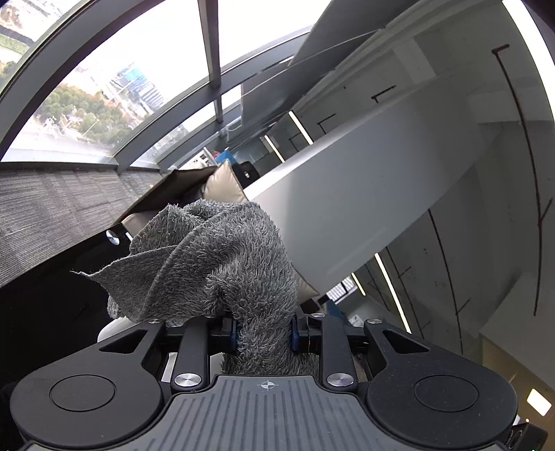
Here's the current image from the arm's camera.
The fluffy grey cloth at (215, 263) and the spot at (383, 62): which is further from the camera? the spot at (383, 62)
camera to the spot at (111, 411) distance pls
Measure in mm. about 47 mm
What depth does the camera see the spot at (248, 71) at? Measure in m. about 1.955 m
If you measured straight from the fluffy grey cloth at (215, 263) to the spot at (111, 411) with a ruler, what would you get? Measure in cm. about 7.3 cm
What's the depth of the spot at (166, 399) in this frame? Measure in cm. about 5.8 cm
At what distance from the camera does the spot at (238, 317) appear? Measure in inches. about 4.1 in
